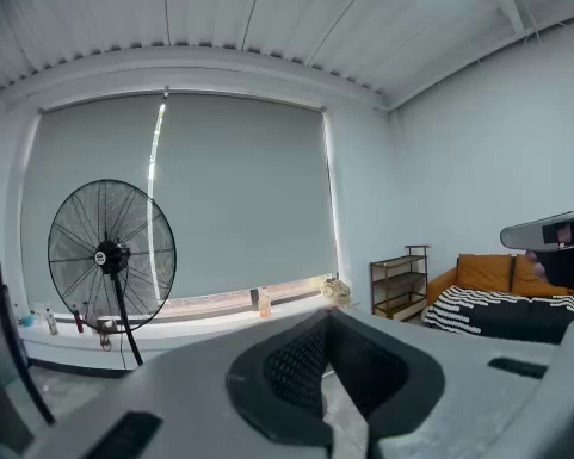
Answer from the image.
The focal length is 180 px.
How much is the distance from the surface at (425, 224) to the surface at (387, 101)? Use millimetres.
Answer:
1817 millimetres
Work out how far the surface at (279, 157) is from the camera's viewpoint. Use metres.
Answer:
1.775 metres
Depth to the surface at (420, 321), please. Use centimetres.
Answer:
150.4 centimetres
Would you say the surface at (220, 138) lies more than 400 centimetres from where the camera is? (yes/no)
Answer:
no
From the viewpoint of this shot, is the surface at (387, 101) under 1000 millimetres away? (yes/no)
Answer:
no
